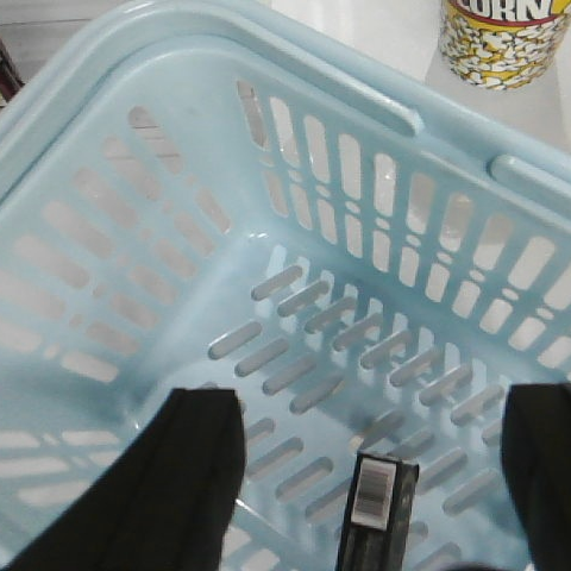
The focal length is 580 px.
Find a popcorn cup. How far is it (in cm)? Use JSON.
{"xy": [500, 44], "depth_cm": 38.9}
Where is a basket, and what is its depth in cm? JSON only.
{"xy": [227, 202], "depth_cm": 36.0}
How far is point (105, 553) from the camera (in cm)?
7.2
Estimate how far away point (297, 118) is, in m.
0.266
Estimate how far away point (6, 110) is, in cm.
22.7
